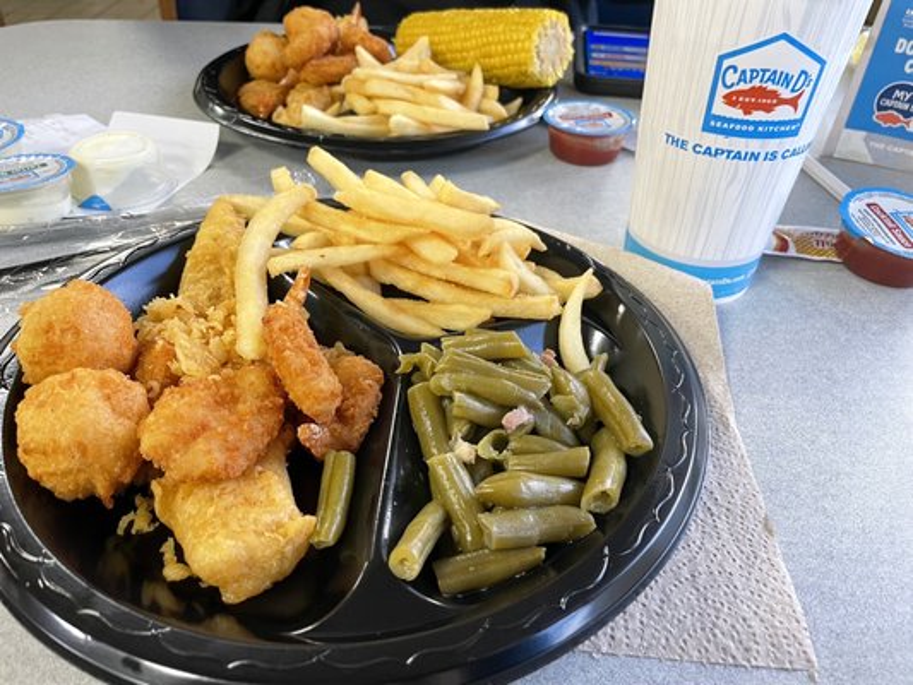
Report the depth value at the black divided plastic tray located at 393,148.
(A) 59.3 cm (B) 31.9 cm
Answer:
(A) 59.3 cm
please estimate depth for the corn on the cob
(A) 67.0 cm (B) 140.5 cm (C) 32.0 cm
Answer:
(A) 67.0 cm
Depth reading at the breaded shrimp located at 300,355?
(A) 38.6 cm (B) 18.1 cm
Answer:
(A) 38.6 cm
Judging from the image, how far is the pile of french fries located at 398,254 from the black divided plastic tray located at 393,148?
(A) 8.2 cm (B) 15.3 cm
Answer:
(B) 15.3 cm
How far does the camera sit from the battered fish piece located at 194,310?
(A) 30.6 cm (B) 43.6 cm (C) 21.5 cm (D) 15.1 cm
Answer:
(B) 43.6 cm
Estimate the distance from the camera to the fried fish fillet located at 238,526.
(A) 17.2 cm (B) 35.0 cm (C) 8.5 cm
Answer:
(B) 35.0 cm
Of the pile of french fries located at 398,254 and pixel 674,452, which has the smaller depth?
(A) pixel 674,452 (B) the pile of french fries located at 398,254
Answer:
(A) pixel 674,452
Check whether pixel 370,112 lies at a greater depth than pixel 5,298.
(A) Yes (B) No
Answer:
(A) Yes
